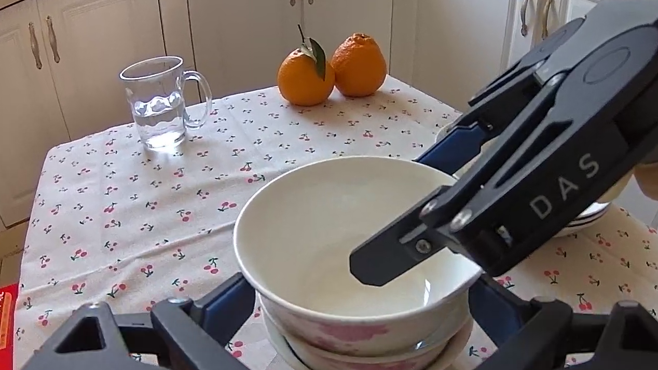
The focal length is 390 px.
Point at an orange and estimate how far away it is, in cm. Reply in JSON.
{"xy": [360, 66], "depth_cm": 52.1}
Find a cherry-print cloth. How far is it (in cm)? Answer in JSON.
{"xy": [129, 227], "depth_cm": 30.6}
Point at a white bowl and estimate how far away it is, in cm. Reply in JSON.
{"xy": [299, 227], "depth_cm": 18.7}
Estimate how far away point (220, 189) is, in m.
0.358
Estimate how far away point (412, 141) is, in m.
0.450
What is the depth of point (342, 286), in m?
0.185
